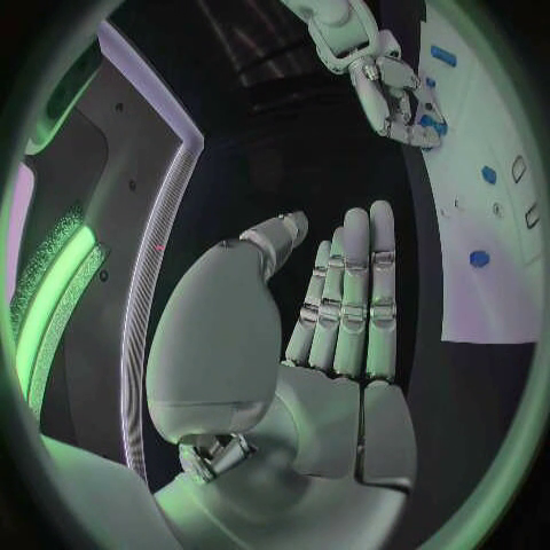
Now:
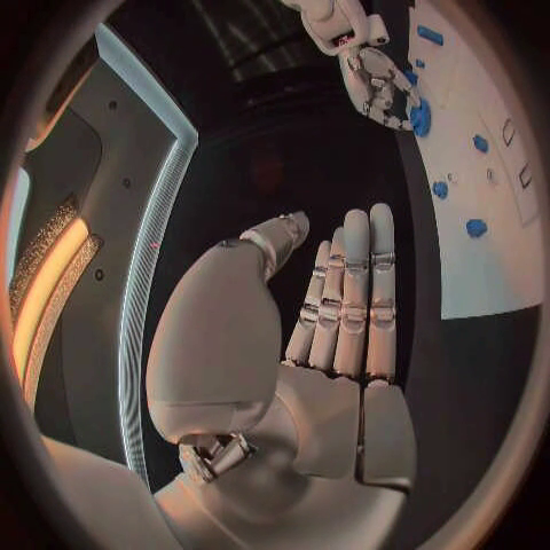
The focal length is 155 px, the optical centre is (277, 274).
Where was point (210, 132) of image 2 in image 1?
[216, 136]
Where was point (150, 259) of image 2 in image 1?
[155, 261]
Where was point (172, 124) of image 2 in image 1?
[178, 127]
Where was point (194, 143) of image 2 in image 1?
[199, 147]
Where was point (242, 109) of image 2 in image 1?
[248, 114]
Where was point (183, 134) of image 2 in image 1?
[189, 138]
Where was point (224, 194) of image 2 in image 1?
[229, 200]
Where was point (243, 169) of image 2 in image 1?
[249, 175]
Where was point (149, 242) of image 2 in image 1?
[153, 244]
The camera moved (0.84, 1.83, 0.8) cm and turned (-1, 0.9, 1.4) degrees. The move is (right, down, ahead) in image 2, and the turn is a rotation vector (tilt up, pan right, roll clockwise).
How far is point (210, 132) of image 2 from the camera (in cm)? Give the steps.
In image 1: (216, 136)
Lens distortion: too large to triangulate
Estimated depth ≈ 125.3 cm
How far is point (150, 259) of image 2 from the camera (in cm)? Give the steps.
In image 1: (155, 261)
Lens distortion: too large to triangulate
Estimated depth ≈ 95.9 cm
